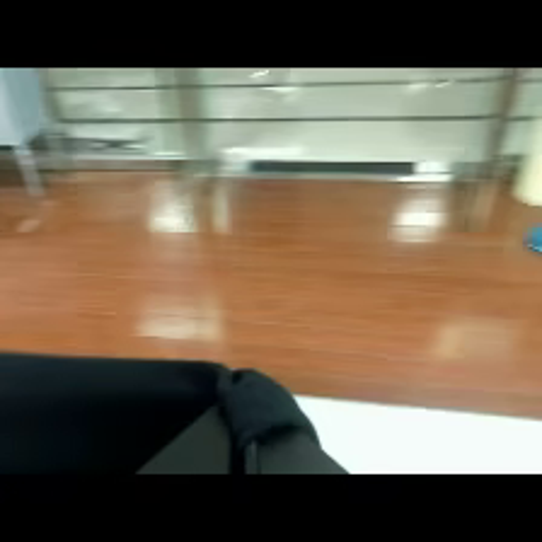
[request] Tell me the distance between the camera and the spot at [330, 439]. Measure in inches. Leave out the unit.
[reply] 33.4
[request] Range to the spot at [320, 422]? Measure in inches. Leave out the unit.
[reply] 34.4
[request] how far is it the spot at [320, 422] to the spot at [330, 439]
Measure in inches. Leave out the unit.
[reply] 1.4
